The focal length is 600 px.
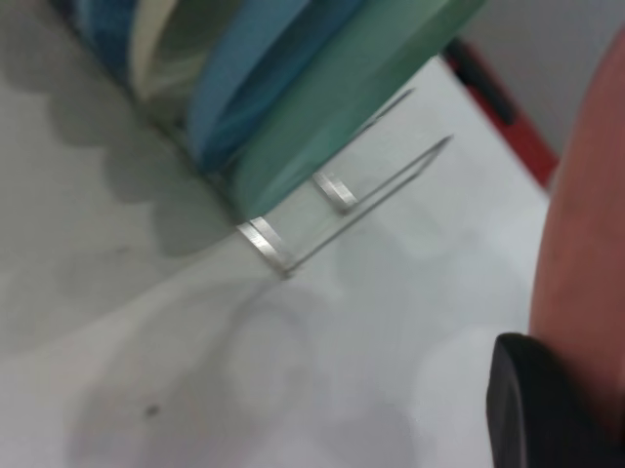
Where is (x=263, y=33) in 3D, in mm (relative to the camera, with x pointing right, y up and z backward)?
(-21, 79, -229)

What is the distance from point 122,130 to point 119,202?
0.049 metres

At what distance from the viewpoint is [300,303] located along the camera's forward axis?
0.368 m

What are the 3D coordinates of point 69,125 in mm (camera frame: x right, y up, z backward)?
(-130, 61, -315)

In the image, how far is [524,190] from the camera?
0.693 meters

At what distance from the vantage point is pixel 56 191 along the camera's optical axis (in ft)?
0.957

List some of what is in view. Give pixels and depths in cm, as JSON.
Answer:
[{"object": "teal plate", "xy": [332, 107], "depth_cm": 26.8}]

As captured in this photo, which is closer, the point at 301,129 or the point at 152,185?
the point at 301,129

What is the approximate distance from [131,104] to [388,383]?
23.4 centimetres

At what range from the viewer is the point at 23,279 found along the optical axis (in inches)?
10.32

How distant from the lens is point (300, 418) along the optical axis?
0.328 meters

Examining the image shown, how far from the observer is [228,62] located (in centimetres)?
24.7

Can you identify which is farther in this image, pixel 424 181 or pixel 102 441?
pixel 424 181

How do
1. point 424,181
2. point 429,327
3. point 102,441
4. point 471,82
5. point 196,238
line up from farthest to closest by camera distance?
point 471,82
point 424,181
point 429,327
point 196,238
point 102,441

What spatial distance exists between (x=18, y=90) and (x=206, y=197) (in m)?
0.111

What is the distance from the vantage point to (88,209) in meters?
0.299

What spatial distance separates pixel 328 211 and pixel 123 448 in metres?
0.224

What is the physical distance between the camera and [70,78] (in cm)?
33.0
